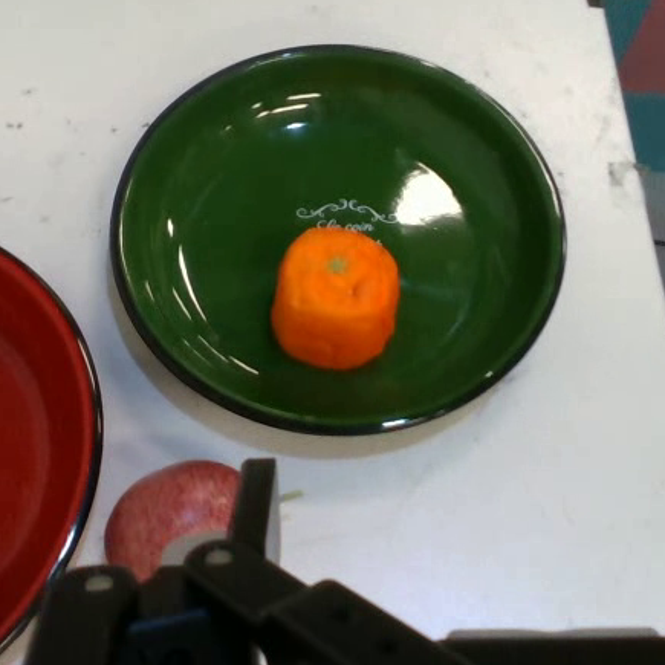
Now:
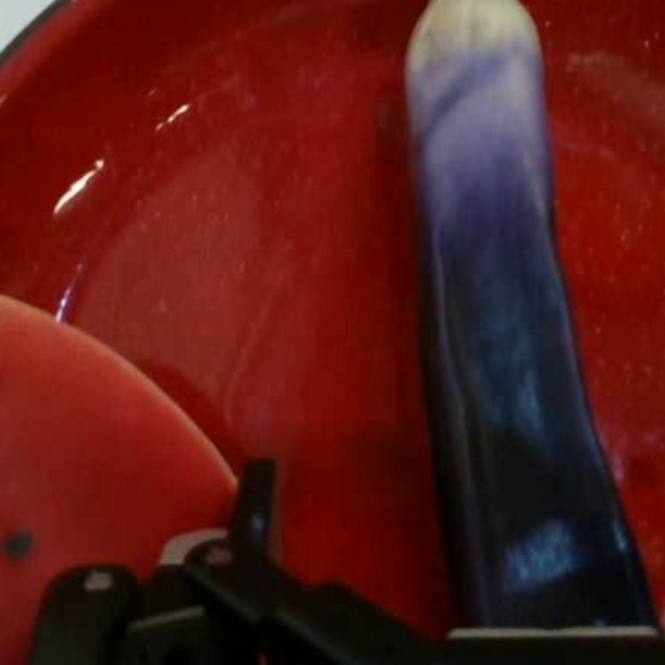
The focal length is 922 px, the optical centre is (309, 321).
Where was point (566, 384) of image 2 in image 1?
out of view
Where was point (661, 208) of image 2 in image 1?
out of view
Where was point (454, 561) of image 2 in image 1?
out of view
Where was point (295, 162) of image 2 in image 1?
out of view
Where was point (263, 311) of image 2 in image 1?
out of view
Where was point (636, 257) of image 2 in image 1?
out of view
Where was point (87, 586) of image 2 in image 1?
on the gripper
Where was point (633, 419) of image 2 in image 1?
out of view
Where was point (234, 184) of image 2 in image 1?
out of view
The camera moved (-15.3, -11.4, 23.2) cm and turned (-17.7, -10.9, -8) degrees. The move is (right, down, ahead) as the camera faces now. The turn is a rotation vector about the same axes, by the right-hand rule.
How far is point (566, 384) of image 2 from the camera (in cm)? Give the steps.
Match in image 1: out of view, so can't triangulate
Depth ≈ 19.3 cm
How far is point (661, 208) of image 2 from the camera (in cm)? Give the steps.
Match in image 1: out of view, so can't triangulate
Depth ≈ 22.5 cm
